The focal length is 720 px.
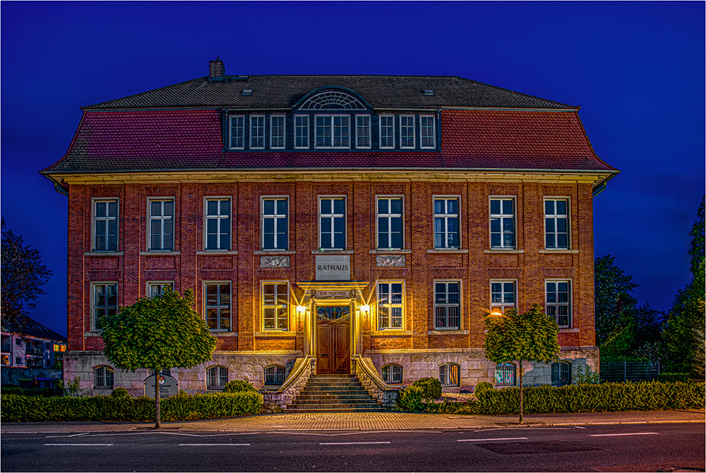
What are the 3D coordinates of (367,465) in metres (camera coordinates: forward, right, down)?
(13.97, 0.28, 4.47)

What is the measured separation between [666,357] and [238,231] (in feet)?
74.5

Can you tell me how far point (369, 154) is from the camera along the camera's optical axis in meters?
30.0

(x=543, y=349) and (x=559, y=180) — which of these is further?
(x=559, y=180)

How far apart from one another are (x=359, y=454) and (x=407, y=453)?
105cm

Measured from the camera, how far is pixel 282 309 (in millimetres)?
29578

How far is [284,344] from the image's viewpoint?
29.3 m

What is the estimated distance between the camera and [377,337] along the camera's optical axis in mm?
29359

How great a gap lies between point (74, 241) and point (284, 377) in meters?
10.5

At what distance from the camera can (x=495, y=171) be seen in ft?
96.9

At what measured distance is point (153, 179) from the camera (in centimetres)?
2984

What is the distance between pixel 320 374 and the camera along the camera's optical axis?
28.5m

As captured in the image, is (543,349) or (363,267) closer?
(543,349)

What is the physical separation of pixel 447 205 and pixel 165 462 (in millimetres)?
18489

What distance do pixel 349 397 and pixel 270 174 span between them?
973cm

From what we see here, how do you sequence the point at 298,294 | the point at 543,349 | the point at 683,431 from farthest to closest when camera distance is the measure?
the point at 298,294, the point at 543,349, the point at 683,431

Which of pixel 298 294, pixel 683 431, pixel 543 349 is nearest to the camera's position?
pixel 683 431

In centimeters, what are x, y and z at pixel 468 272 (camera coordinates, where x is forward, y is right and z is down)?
(2986, 482, 152)

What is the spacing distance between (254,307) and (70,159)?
986 cm

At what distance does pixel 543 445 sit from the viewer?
1655 centimetres

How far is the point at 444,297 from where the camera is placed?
29.9 metres

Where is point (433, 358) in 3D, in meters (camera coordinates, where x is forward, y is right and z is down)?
(29.14, 3.29, 4.99)
